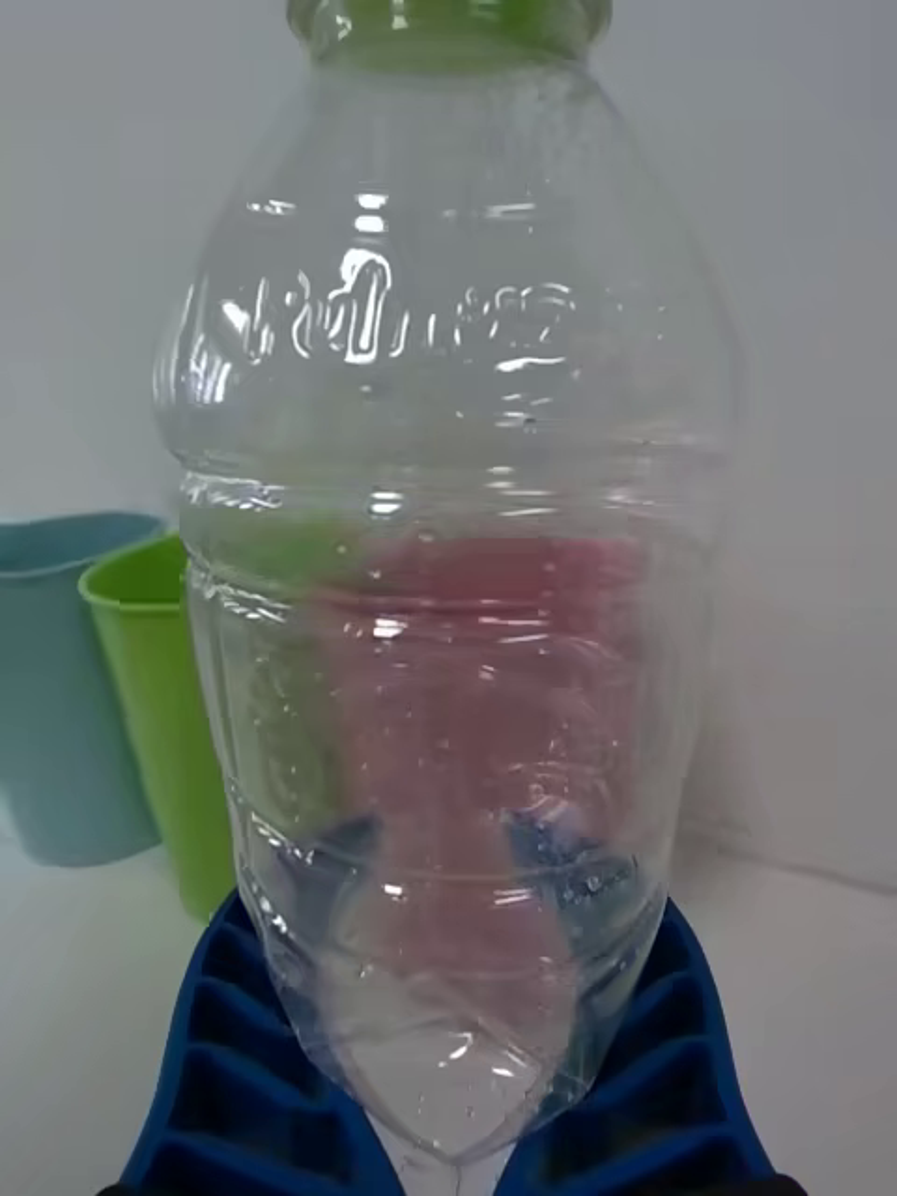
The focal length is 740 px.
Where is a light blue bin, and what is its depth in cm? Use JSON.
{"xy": [66, 767], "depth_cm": 49.9}
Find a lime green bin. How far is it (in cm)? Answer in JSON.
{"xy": [139, 608], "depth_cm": 37.4}
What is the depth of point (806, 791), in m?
0.441
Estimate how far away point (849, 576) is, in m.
0.386
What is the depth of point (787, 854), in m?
0.463
